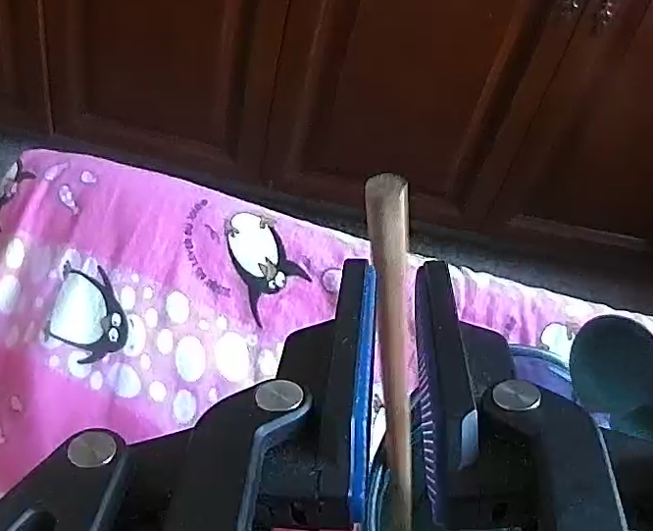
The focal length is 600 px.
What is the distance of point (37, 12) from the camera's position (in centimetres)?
82.2

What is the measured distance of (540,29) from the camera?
748 millimetres

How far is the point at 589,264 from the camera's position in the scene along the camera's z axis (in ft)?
3.661

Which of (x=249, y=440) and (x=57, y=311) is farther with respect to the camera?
(x=57, y=311)

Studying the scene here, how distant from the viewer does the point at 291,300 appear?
13.16 inches

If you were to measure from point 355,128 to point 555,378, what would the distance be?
0.754m

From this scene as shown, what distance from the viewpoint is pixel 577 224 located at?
3.386 ft

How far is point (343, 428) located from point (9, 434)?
0.887 ft

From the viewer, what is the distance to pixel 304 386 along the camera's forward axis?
8.9 cm

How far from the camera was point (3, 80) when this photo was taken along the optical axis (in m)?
0.943

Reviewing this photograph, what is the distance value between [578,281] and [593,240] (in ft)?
0.321

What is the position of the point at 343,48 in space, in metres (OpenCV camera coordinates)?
(0.022, -0.307, 0.820)

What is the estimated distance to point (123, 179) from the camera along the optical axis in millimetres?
350

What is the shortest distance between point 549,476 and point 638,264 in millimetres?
1187

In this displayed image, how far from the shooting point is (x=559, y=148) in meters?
0.903

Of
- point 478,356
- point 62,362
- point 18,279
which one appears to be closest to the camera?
point 478,356

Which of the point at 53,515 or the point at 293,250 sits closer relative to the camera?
the point at 53,515

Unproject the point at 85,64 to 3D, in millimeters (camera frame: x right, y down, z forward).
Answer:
(-402, -309, 897)

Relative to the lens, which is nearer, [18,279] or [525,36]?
[18,279]

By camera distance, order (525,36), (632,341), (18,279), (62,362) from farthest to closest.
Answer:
(525,36) → (18,279) → (62,362) → (632,341)

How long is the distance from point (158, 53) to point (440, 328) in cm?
87.7

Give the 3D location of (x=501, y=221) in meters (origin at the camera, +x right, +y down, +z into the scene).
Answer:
(0.312, -0.074, 1.050)

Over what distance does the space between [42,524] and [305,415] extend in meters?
0.040
